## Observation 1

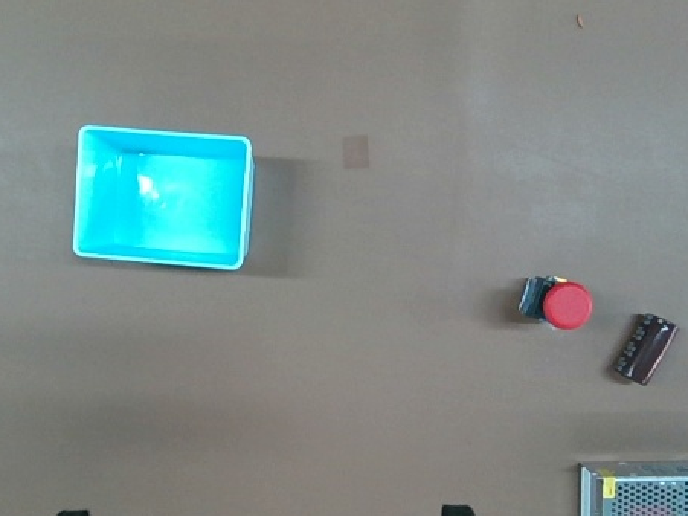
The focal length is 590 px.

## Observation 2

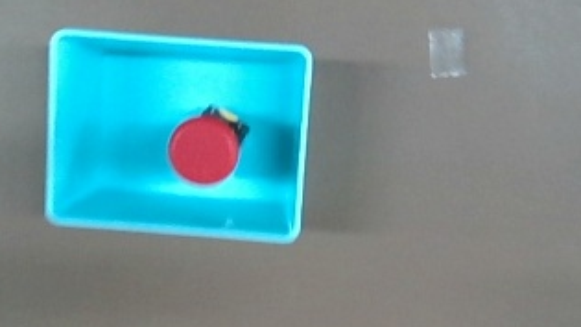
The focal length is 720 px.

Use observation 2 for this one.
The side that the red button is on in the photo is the left.
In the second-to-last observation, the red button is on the right.
